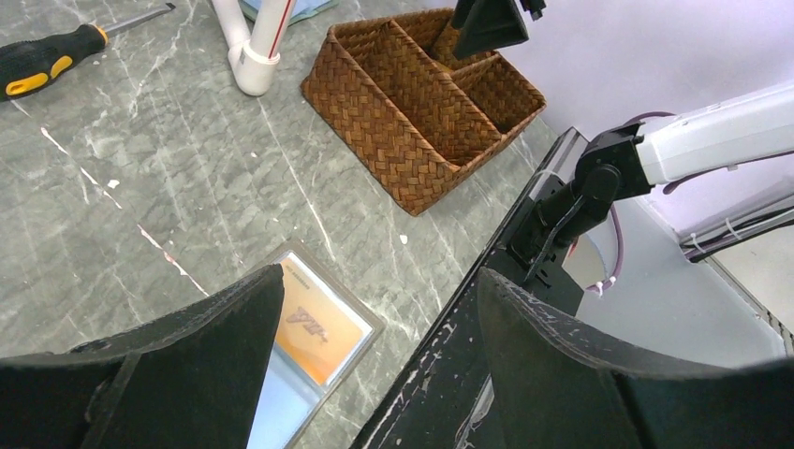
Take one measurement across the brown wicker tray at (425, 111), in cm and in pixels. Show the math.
Actual size ≈ 19.6 cm
Opposite edges: (358, 22), (483, 164)
Size in pixels = √((483 − 358)² + (164 − 22)²) = 189 px
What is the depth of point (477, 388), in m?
0.355
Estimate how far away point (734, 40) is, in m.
0.547
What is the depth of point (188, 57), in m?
0.385
